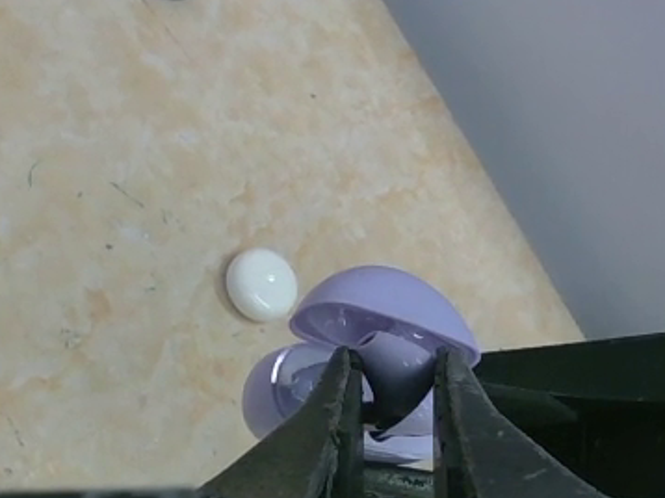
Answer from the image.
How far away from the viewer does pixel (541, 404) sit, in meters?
0.187 m

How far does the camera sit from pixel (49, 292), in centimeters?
40.8 cm

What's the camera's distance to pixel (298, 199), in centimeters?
54.9 cm

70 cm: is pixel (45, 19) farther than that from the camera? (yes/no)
no

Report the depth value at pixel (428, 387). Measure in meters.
0.145 m

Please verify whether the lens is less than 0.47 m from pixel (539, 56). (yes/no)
no

